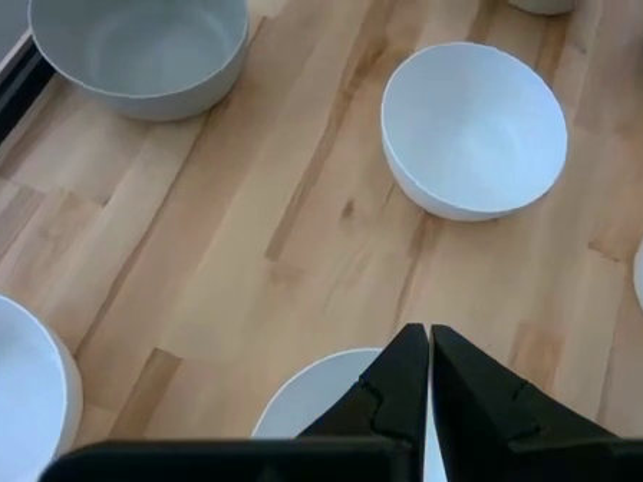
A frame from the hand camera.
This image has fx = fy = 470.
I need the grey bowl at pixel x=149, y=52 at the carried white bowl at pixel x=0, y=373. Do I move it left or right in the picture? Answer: left
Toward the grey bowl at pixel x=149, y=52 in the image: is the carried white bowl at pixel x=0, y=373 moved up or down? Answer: up
